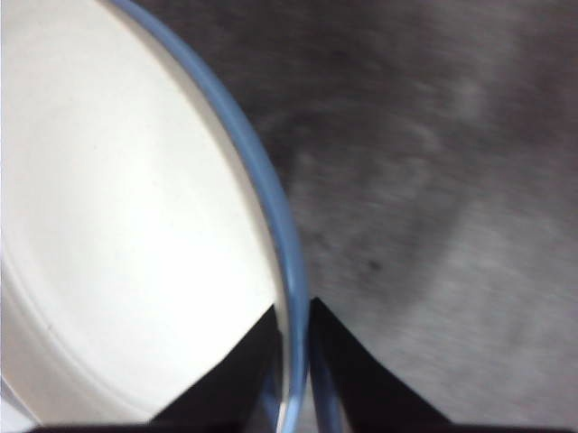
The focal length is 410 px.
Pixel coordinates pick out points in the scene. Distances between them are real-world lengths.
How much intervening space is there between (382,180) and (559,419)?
0.113m

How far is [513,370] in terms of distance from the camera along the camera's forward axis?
0.158 meters

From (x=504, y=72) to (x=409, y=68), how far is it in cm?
3.1

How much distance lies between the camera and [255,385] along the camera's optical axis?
3.02 inches

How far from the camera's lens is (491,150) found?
0.471ft

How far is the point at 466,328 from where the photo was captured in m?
0.163

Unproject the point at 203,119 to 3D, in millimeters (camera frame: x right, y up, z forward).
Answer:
(-23, 23, 100)

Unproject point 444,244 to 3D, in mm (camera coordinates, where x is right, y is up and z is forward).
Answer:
(58, -12, 159)

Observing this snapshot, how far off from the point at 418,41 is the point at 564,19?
0.145ft

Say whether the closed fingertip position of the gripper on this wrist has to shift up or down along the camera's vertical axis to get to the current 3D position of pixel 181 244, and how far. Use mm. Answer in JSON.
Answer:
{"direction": "up", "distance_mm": 18}

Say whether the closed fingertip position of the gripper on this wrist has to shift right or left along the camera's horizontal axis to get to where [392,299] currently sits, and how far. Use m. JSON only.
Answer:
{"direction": "right", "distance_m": 0.040}

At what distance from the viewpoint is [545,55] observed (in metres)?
0.130

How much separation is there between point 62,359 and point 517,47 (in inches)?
9.77

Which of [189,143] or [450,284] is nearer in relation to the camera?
[189,143]

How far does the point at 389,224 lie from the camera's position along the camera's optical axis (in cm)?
16.7

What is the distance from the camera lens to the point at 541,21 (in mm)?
128

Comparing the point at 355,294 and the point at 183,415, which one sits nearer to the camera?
the point at 183,415

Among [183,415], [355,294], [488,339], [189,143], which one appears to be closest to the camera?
[183,415]

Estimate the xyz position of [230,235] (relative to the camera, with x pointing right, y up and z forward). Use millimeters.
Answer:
(-22, -7, 138)

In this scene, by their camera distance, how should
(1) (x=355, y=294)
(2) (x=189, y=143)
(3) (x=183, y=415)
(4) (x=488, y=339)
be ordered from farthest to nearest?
(1) (x=355, y=294) > (4) (x=488, y=339) > (2) (x=189, y=143) > (3) (x=183, y=415)

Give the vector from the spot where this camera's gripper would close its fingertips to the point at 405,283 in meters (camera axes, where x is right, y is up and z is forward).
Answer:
(0.045, 0.001, 0.047)

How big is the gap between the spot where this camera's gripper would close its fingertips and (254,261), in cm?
2.4

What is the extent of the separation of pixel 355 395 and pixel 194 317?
10.1cm

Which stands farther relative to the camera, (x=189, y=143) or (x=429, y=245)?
(x=429, y=245)

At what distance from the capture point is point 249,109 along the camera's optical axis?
7.27 inches

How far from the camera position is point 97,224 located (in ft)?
0.566

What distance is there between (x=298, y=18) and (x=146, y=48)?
3.24 inches
